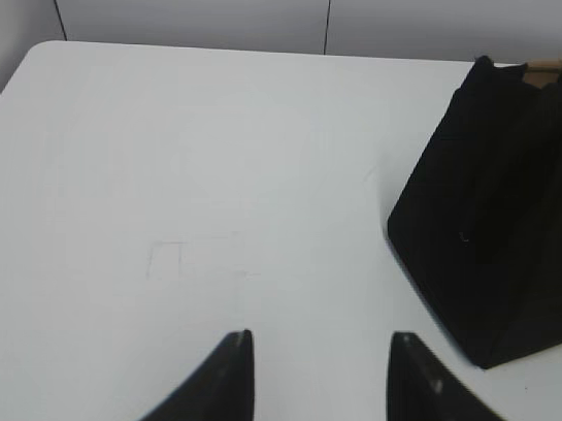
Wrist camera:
Prompt: How far does the arm still need to advance before the fingertips are even with the bag at (x=516, y=206)? Report lengths in centimetres.
Response: ~18.5 cm.

Prompt: What is the lateral distance, with direction, from the gripper tips to the bag at (x=516, y=206)? Report lengths in centimetres.
Response: Right by 11.6 cm.

